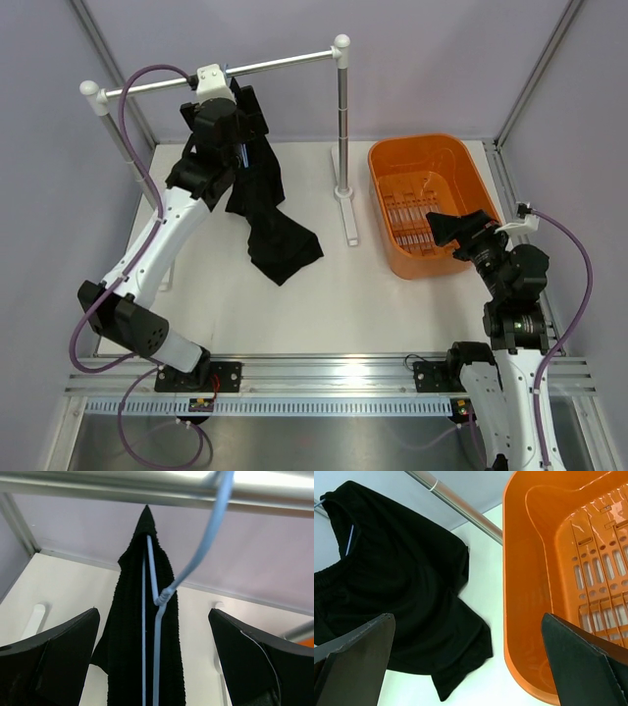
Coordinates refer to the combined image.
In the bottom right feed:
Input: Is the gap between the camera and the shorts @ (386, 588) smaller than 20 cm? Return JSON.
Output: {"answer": false}
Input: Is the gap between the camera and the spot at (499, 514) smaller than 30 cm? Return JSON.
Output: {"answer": false}
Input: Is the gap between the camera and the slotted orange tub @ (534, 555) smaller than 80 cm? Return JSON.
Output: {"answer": true}
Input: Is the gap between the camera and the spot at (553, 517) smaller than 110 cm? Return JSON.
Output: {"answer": true}
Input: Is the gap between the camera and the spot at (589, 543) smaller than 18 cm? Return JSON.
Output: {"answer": false}
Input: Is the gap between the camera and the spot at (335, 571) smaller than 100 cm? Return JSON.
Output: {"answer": true}
